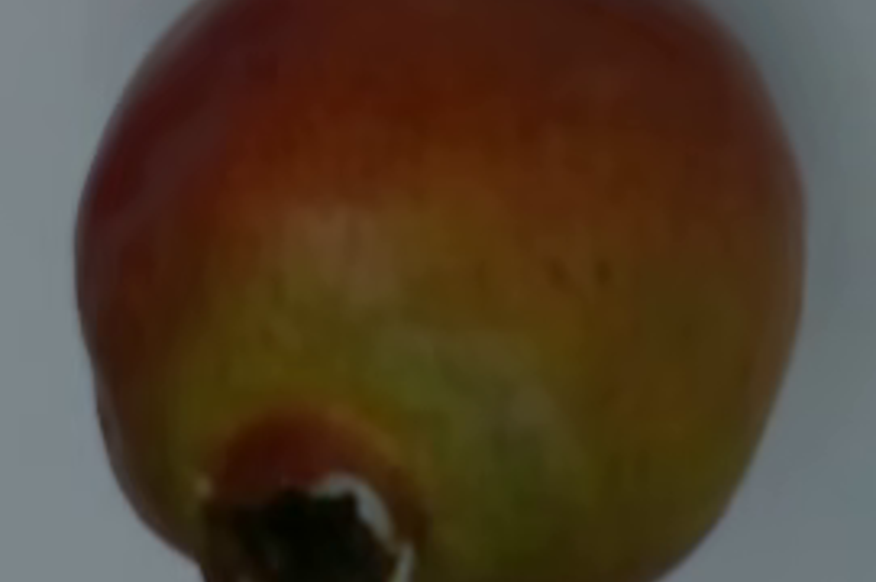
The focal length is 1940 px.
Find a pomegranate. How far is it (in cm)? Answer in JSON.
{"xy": [444, 279], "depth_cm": 17.8}
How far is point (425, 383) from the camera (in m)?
0.18
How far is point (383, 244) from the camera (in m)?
0.18
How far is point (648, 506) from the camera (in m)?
0.19
